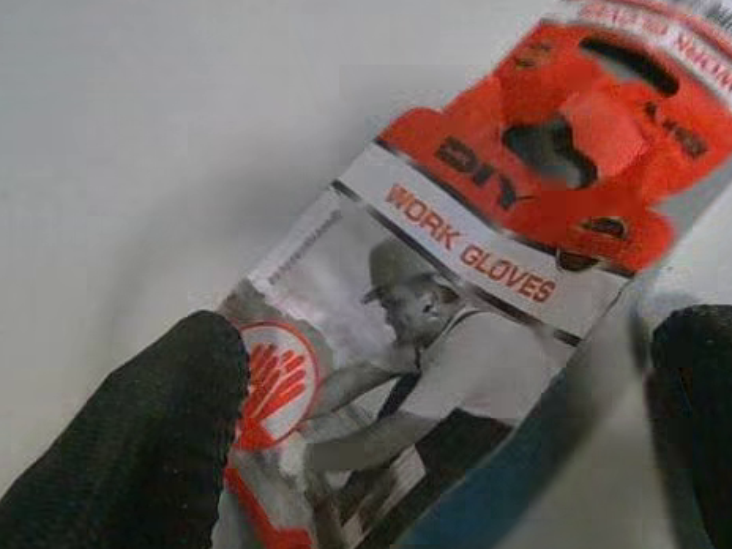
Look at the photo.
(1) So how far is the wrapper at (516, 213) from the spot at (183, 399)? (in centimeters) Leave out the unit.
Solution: 6.2
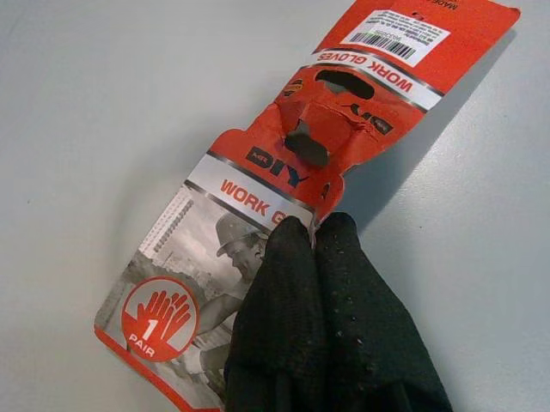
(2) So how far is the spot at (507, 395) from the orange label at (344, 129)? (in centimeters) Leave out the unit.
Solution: 8.3
